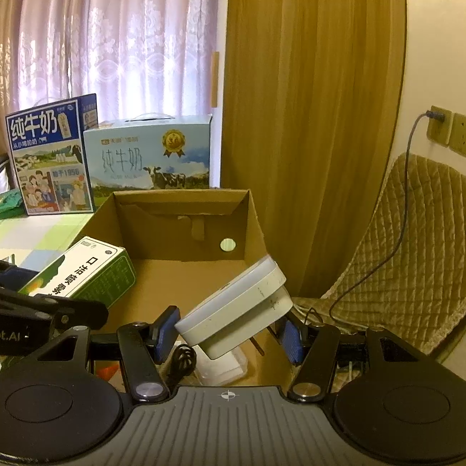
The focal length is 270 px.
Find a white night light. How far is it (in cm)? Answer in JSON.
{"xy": [236, 312], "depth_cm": 11.3}
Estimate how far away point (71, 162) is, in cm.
50.4
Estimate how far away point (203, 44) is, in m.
1.072
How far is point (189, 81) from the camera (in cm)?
118.4
